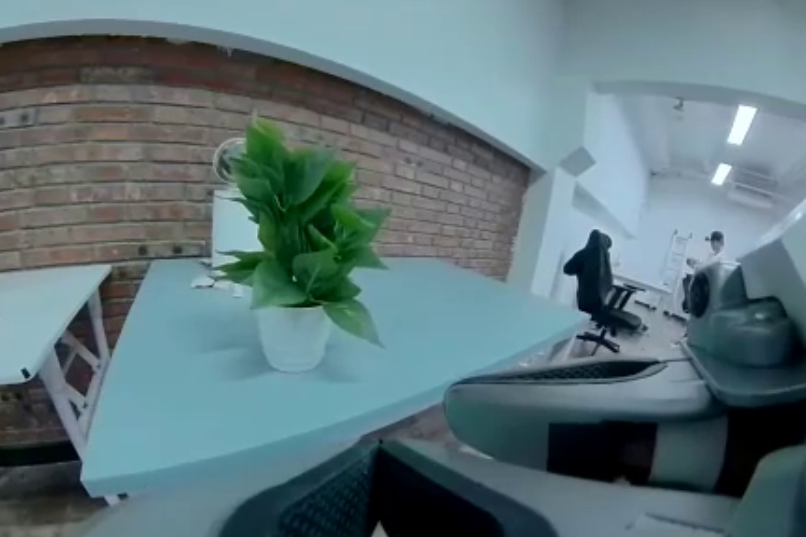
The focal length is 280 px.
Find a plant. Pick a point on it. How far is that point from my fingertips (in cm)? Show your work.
Where the fingertips would meet: at (391, 435), depth ≈ 11.0 cm
Plant: at (297, 234), depth ≈ 28.4 cm
Forward = object depth - fingertip depth = 28.4 - 11.0 = 17.4 cm
Right of the fingertips ≈ -8.6 cm
Down from the fingertips ≈ -12.9 cm
Total distance = √(forward² + right² + down²) = √(17.4² + (-8.6)² + (-12.9)²) = 23.3 cm
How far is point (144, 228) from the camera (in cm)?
68.1
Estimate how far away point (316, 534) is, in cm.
6.6
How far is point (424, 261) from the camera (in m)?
1.20
